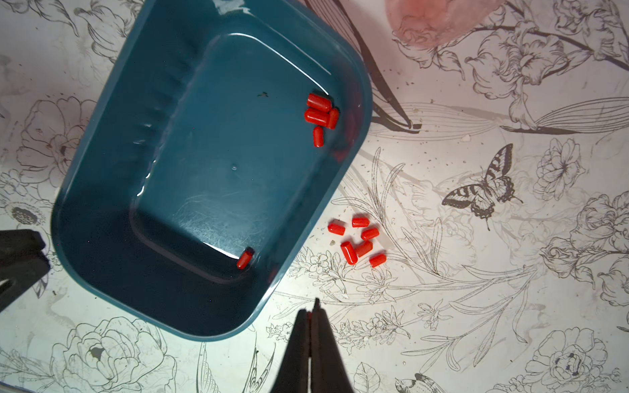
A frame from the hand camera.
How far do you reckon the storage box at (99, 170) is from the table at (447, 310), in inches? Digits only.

14.6

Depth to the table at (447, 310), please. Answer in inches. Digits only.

10.8

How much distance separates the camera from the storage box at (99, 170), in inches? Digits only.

6.8

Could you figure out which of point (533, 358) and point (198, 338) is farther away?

point (533, 358)

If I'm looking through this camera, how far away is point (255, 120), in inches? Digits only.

8.5

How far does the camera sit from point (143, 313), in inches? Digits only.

7.0

